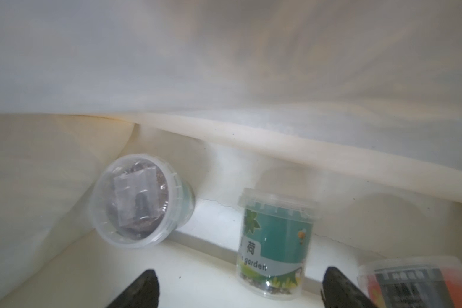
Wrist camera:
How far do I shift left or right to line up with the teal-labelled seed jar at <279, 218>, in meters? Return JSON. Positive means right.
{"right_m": 0.030}
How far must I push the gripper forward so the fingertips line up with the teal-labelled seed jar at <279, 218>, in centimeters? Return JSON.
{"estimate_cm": 5.8}
